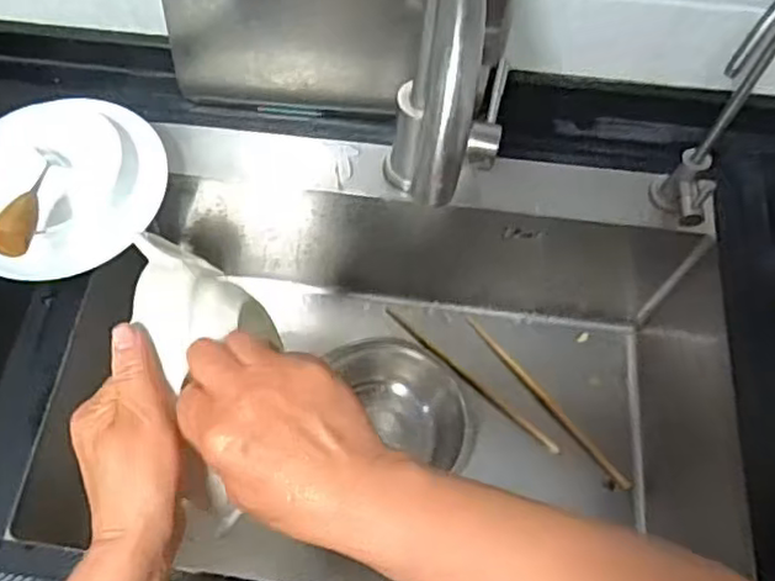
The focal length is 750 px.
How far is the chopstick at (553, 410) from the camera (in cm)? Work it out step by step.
Endpoints: (466, 318), (628, 490)
Real span ≈ 24.6 cm
Span in the image = √((628 − 466)² + (490 − 318)²) = 236 px
Depth = focal length × real span ÷ span in the image = 750 × 24.6 ÷ 236 = 78.2 cm
